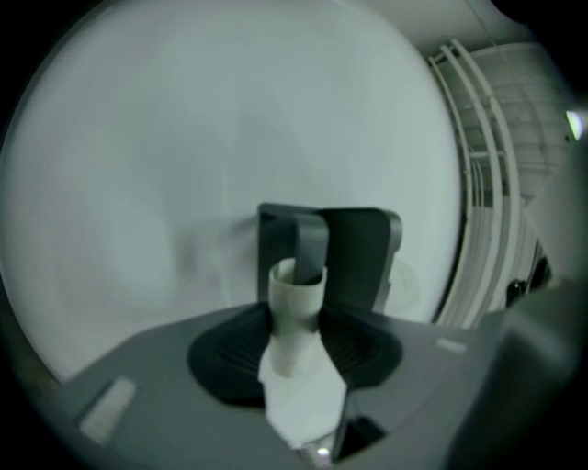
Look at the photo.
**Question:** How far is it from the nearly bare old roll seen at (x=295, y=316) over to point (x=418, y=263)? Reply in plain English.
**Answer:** Somewhere around 0.465 m.

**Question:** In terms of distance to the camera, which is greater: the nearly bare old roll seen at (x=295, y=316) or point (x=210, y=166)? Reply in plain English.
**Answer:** Point (x=210, y=166) is farther.

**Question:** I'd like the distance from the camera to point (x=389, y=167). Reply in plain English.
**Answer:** Looks like 0.221 m.

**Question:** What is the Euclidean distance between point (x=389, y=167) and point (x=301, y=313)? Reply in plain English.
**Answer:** Approximately 0.288 m.

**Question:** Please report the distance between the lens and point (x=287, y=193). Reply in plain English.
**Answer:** 0.154 m or so.

